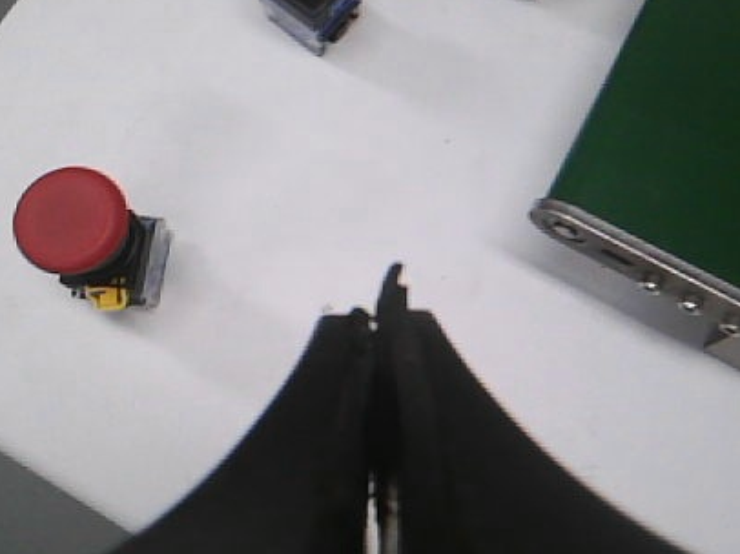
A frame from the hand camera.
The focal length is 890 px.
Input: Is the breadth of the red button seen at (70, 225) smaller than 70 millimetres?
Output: Yes.
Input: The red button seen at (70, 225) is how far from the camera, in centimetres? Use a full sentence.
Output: The distance between the lens and the red button seen at (70, 225) is 30.3 centimetres.
